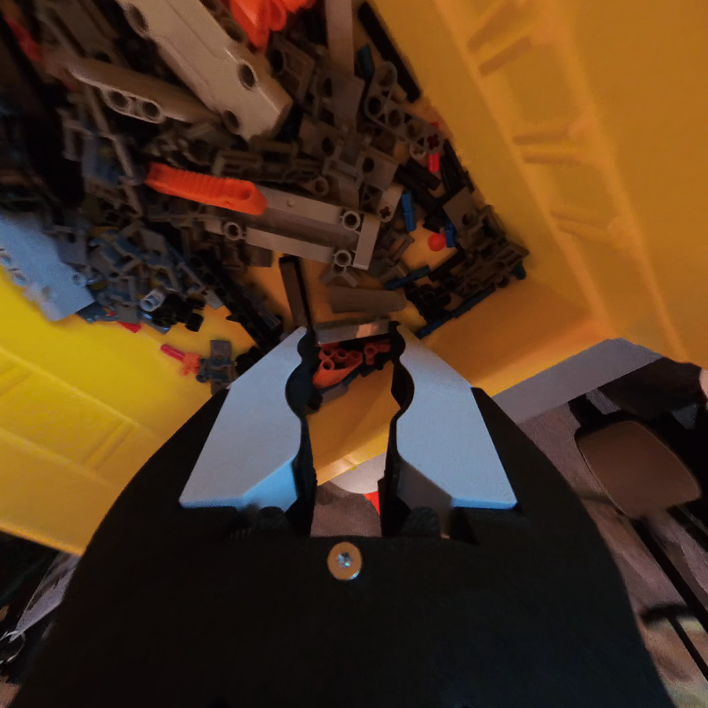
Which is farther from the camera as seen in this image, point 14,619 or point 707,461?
point 14,619

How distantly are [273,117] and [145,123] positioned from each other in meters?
0.05

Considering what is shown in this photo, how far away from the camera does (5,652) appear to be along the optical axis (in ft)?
2.14

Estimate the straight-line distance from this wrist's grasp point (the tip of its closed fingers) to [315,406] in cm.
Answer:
6.5

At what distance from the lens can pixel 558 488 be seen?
6.5 centimetres

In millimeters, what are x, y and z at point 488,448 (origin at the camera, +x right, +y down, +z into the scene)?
(34, 23, 74)

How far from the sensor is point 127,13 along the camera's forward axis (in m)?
0.09

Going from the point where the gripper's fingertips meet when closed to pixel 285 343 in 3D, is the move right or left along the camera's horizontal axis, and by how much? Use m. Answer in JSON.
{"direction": "left", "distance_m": 0.026}

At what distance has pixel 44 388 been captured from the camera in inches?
5.20

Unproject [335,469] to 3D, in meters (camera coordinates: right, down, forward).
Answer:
(-0.011, 0.064, 0.165)

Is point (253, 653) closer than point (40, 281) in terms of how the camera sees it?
Yes

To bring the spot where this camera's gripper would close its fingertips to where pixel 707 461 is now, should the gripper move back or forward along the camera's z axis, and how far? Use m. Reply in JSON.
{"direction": "forward", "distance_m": 0.335}

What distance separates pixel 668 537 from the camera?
169.2 centimetres

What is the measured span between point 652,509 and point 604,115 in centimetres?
59.2

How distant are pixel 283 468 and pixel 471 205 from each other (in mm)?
123

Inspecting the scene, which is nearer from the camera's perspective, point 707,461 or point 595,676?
point 595,676

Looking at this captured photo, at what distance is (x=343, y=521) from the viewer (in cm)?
160.8

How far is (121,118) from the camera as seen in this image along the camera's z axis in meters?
0.10

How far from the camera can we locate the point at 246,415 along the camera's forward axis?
0.276 ft

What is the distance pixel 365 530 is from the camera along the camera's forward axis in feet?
5.37

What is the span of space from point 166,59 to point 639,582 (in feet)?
9.94

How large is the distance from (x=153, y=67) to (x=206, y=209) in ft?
0.14

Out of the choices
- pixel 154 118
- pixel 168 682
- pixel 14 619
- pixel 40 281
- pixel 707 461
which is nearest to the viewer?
pixel 168 682

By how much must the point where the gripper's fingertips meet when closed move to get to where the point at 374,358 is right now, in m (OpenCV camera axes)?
(0.012, 0.017, 0.023)

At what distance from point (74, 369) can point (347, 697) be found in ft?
0.57

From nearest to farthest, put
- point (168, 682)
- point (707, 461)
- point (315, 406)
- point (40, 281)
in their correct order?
point (168, 682)
point (40, 281)
point (315, 406)
point (707, 461)

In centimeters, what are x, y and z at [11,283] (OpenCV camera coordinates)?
(-16.2, -3.3, 14.0)
